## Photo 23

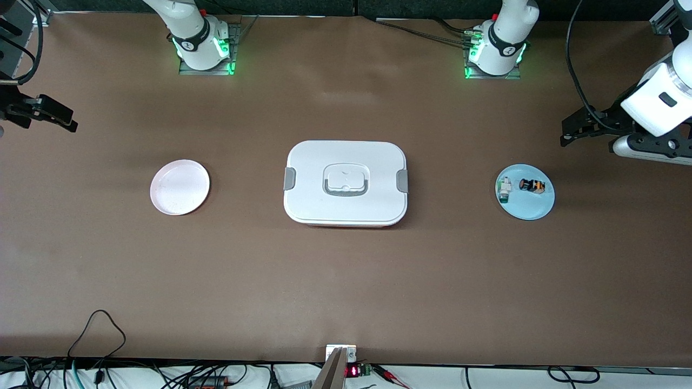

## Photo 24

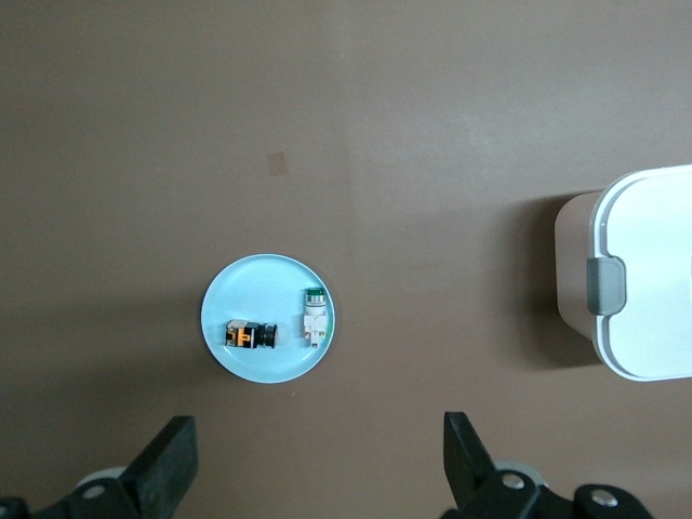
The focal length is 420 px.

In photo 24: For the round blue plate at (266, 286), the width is 18.8 centimetres.
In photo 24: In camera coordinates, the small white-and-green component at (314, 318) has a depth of 56.8 centimetres.
